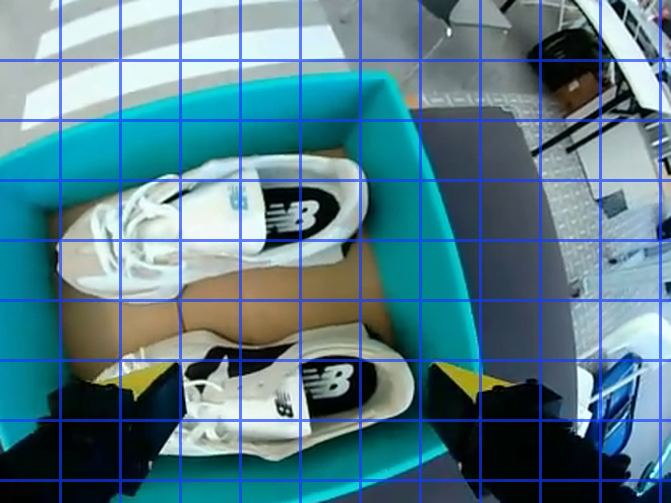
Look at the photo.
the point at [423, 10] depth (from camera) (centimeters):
153.5
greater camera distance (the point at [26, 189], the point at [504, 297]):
point at [504, 297]
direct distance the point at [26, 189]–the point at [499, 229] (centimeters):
54.9
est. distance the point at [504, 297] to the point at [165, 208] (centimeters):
40.5
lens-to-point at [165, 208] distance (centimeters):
23.4
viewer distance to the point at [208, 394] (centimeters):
22.0
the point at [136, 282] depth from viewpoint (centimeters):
24.0
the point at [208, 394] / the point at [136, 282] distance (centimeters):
10.7
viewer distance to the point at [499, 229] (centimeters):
42.5
